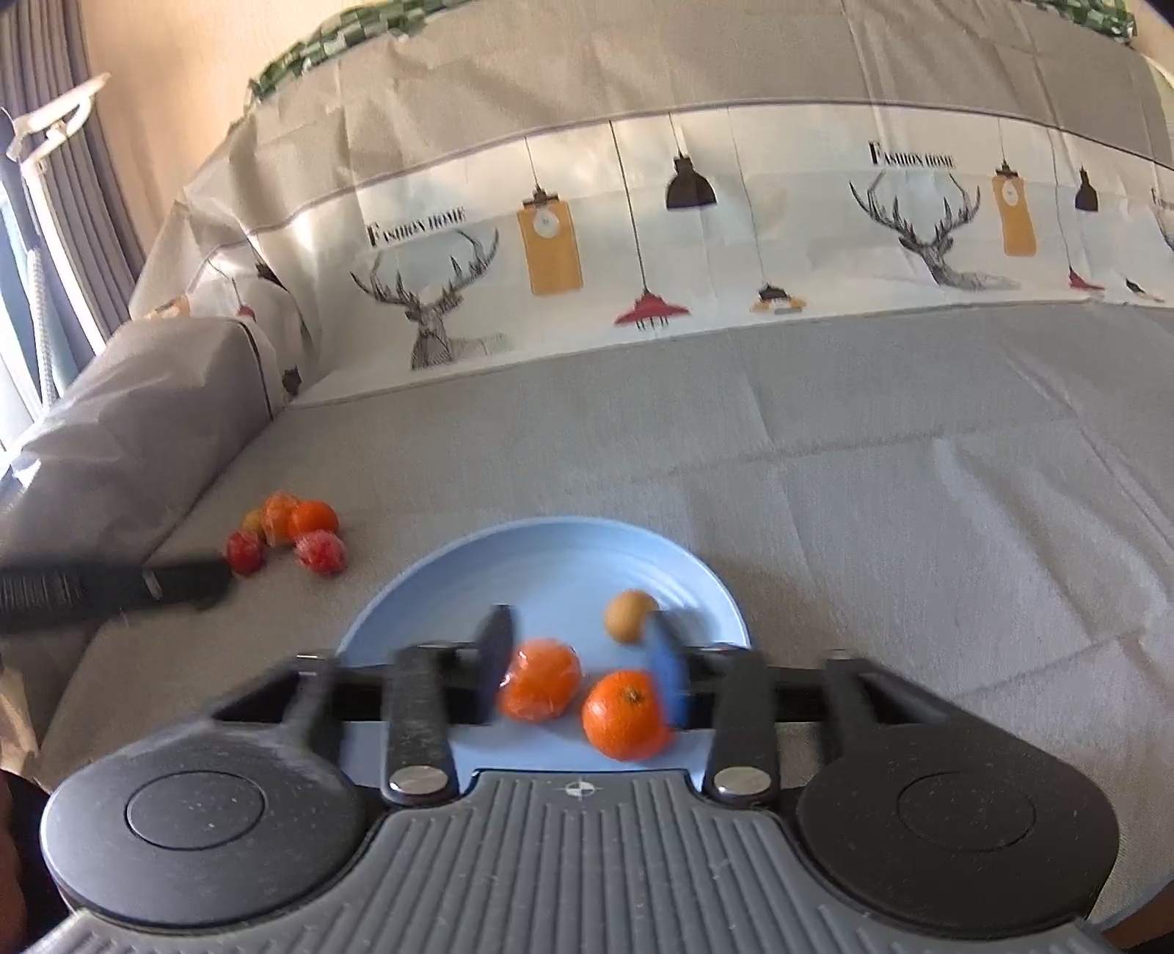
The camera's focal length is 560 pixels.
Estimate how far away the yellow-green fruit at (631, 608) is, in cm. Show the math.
Physical span ≈ 2.6 cm
Opposite edges: (614, 639), (641, 591)
Span in pixels = sqrt((641 - 614)^2 + (639 - 591)^2) = 55 px
Depth = focal length * physical span / span in pixels = 560 * 2.6 / 55 = 26.5 cm
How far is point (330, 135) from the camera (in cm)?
53.6
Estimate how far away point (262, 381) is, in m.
0.528
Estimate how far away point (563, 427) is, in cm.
43.4
